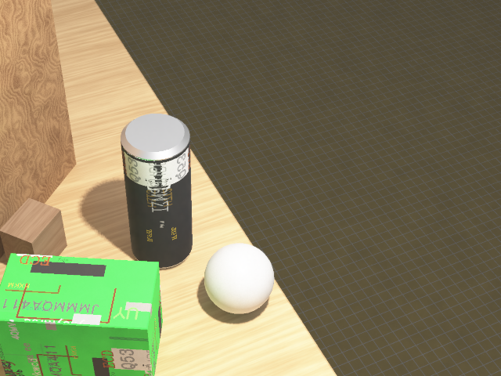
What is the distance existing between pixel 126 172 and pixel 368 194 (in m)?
1.493

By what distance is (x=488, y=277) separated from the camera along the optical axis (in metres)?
1.900

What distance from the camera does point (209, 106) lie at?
7.563 feet

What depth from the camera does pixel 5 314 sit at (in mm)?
575

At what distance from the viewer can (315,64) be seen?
2.463m

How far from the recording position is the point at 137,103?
0.864 metres

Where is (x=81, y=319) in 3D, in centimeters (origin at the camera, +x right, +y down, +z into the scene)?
(-11.8, 9.1, 57.4)

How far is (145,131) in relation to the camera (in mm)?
630

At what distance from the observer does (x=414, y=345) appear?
1761mm

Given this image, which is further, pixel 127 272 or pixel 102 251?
pixel 102 251

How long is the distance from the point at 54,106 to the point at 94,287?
7.91 inches

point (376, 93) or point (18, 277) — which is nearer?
point (18, 277)

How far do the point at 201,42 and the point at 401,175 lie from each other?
785mm

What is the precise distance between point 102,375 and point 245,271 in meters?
0.133

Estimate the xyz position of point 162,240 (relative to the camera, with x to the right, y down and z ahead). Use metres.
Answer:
(-0.072, 0.043, 0.677)

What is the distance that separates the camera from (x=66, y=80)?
2.912ft

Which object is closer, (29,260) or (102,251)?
(29,260)

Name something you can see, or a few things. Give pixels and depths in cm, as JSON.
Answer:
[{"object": "can", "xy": [158, 188], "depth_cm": 63.5}]
